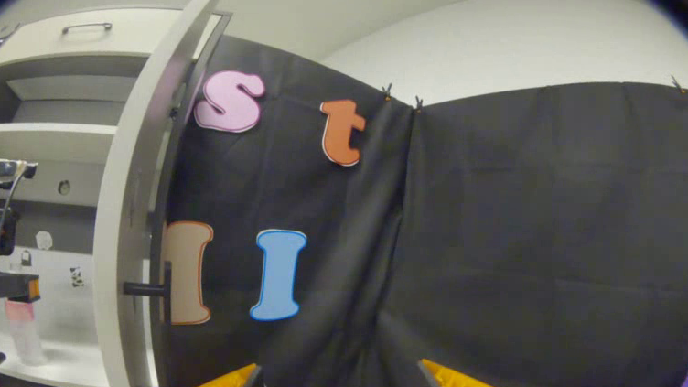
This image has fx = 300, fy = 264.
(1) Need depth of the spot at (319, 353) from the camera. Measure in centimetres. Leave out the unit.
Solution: 82
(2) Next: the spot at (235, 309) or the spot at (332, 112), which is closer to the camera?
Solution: spot at (235, 309)
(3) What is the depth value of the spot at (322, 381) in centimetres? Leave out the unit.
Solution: 80
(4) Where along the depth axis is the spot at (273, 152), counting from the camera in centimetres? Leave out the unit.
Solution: 84
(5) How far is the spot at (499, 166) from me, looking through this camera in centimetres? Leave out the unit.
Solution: 81
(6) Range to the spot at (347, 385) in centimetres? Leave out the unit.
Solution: 85
